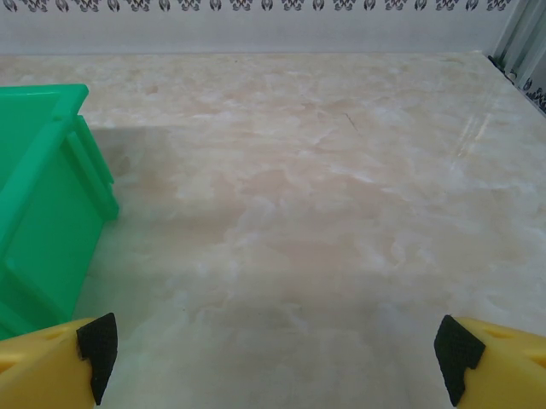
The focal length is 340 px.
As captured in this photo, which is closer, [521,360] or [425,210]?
[521,360]

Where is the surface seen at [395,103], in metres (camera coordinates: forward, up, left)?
(0.321, 0.101, -0.118)

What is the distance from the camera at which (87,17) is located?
386mm

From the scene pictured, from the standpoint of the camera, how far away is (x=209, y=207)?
0.231 m

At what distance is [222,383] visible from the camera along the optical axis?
156mm

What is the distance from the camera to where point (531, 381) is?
60mm

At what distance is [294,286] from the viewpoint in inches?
7.50

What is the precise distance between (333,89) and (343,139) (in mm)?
85

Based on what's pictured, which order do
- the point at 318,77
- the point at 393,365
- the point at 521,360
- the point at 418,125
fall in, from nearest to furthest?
the point at 521,360, the point at 393,365, the point at 418,125, the point at 318,77

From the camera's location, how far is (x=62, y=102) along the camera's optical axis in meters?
0.175

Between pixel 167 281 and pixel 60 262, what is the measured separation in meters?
0.055

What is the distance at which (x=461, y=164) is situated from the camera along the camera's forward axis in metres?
0.262

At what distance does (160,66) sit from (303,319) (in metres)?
0.325

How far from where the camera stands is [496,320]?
0.177 metres

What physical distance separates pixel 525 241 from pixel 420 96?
179 mm

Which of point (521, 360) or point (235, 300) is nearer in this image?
point (521, 360)

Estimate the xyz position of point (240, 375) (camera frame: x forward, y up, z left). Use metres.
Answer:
(0.159, -0.080, 0.016)
